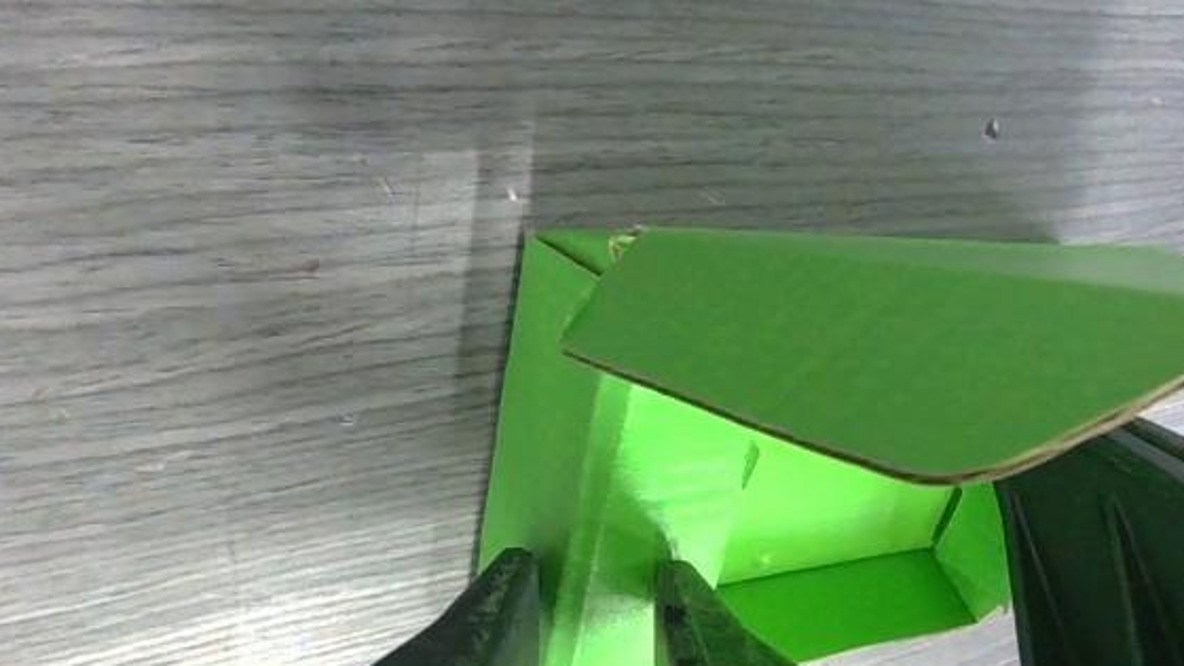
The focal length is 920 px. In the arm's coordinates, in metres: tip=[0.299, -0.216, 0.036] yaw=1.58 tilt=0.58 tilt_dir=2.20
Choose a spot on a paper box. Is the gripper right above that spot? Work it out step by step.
Paper box: at (696, 445)
Going straight down, the gripper lands at: (592, 571)
Error right in the image ≈ 0.015 m
Error up in the image ≈ 0.024 m
Image right, in the arm's axes = (cos(yaw), sin(yaw)) = (cos(1.58), sin(1.58)) = (-0.009, 1.000)
Image up, in the arm's axes = (-sin(yaw), cos(yaw)) = (-1.000, -0.009)
Move = error right × image right + error up × image up = 0.015 × (-0.009, 1.000) + 0.024 × (-1.000, -0.009) = (-0.024, 0.015) m
Goal = tip + move = (0.299, -0.216) + (-0.024, 0.015) = (0.275, -0.201) m
Distance to move = √((-0.024)² + 0.015²) = 0.028 m
Lined up (within 0.02 m)? 0.028 ≥ 0.02, so no
